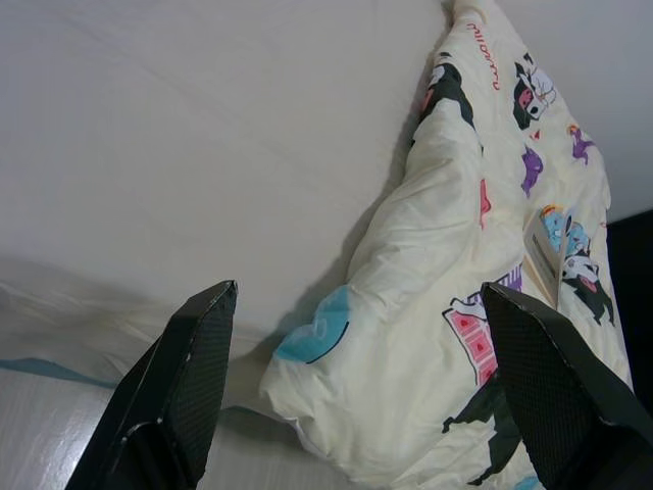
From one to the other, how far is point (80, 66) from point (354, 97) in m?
0.309

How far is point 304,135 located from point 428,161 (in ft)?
0.494

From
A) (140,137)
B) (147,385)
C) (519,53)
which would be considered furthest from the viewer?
(519,53)

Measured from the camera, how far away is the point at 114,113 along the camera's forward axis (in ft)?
1.075

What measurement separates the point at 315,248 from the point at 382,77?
0.310m

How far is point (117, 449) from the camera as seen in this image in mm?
60

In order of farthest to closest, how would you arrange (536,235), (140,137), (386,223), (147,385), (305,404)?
(536,235), (386,223), (140,137), (305,404), (147,385)

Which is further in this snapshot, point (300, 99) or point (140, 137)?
point (300, 99)

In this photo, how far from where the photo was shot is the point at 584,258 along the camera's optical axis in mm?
856

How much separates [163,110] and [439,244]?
29.7cm

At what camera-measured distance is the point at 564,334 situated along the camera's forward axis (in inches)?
3.15

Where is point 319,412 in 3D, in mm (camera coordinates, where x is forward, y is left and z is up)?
(300, 10, -136)

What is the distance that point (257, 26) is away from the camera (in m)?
0.463

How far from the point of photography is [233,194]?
36.6 cm

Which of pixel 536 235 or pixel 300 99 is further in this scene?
pixel 536 235

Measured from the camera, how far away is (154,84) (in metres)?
0.358

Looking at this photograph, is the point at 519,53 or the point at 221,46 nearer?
the point at 221,46

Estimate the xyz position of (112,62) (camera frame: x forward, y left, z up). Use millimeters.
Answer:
(343, 191, 147)

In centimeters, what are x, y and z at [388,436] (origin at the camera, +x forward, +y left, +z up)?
(34.3, -4.8, -17.6)

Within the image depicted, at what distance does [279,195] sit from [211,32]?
0.191 m

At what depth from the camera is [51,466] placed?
567 millimetres

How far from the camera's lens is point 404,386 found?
1.182 ft

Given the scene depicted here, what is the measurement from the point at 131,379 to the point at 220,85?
1.244 feet
